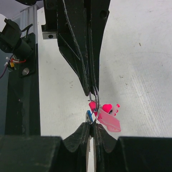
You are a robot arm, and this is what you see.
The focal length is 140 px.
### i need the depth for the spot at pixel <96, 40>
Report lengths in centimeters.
approximately 14 cm

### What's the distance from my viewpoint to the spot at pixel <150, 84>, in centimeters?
approximately 33 cm

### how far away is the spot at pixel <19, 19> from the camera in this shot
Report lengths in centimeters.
approximately 70 cm

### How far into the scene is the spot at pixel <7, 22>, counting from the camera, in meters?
approximately 0.42 m

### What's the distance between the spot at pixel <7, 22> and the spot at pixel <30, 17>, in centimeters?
approximately 27 cm

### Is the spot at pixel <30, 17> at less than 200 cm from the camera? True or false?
true

